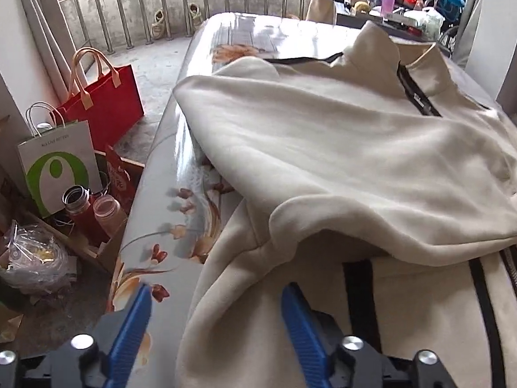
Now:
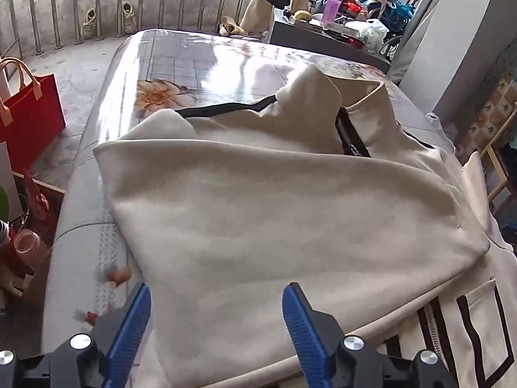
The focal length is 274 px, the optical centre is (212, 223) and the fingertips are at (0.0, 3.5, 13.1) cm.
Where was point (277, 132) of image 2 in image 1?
[346, 79]
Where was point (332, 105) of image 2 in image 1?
[392, 58]
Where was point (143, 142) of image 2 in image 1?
[227, 78]
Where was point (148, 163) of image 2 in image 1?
[231, 98]
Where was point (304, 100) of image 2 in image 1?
[366, 49]
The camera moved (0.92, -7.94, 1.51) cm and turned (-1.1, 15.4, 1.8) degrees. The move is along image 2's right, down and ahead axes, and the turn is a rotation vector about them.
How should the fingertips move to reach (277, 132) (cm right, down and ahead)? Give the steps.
Same point in image 1: (346, 79)
Lens distortion: too large to triangulate
Depth ≈ 26.6 cm
Right of the camera ≈ 6.6 cm
Down from the camera ≈ -9.4 cm
From the fingertips = (right, down, depth) − fingertips = (6.6, -9.4, 26.6) − (0.0, 3.5, 13.1) = (6.6, -12.9, 13.5) cm
Between the fingers? no
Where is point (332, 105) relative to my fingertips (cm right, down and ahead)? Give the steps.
Same point in image 1: (392, 58)
Lens distortion: too large to triangulate
Depth ≈ 25.1 cm
Right of the camera ≈ 12.7 cm
Down from the camera ≈ -12.5 cm
From the fingertips = (right, down, depth) − fingertips = (12.7, -12.5, 25.1) − (0.0, 3.5, 13.1) = (12.7, -16.0, 12.0) cm
Between the fingers? no
